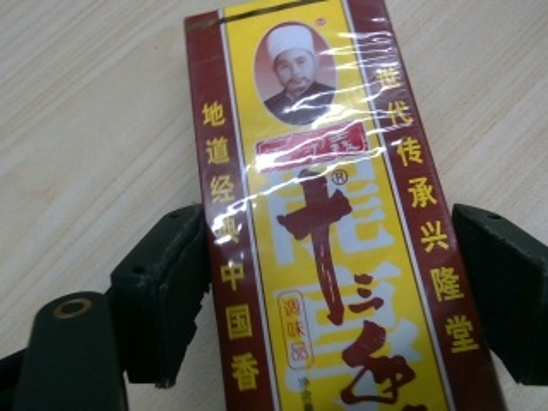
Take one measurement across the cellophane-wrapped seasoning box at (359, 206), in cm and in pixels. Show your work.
Physical size ~ 5.3 cm
Edges: (207, 225), (442, 197)
Size in pixels = sqrt((442 - 207)**2 + (225 - 197)**2) = 237 px
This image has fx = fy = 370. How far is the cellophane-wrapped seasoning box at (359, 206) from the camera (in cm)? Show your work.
Distance = focal length * physical size / size in pixels = 370 * 5.3 / 237 = 8.3 cm
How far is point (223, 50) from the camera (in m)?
0.101
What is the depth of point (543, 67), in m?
0.122
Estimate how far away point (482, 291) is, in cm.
7.7
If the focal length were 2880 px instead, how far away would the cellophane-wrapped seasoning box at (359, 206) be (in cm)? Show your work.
Distance = focal length * physical size / size in pixels = 2880 * 5.3 / 237 = 64.4 cm
